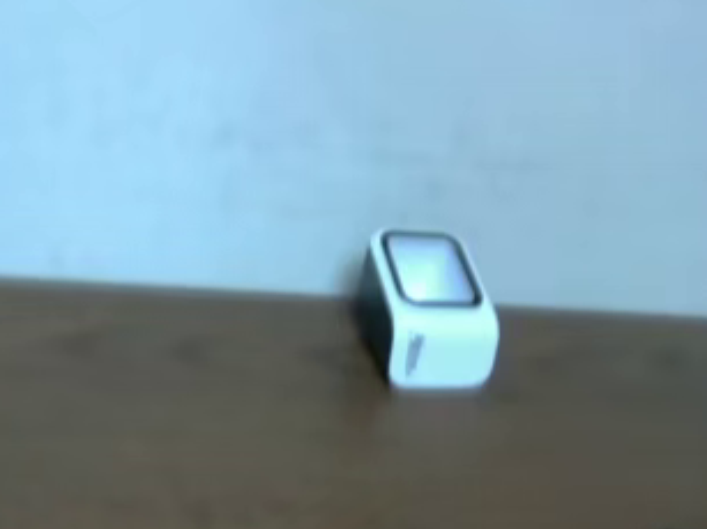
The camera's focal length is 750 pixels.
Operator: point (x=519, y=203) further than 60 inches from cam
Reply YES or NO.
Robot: NO.
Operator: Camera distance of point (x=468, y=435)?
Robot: 21.5 inches.
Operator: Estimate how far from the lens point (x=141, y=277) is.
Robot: 25.7 inches.
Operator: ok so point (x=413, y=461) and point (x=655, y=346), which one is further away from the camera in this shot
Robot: Point (x=655, y=346).
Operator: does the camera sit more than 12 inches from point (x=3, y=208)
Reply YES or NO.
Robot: YES.
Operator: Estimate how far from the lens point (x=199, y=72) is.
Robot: 23.0 inches.
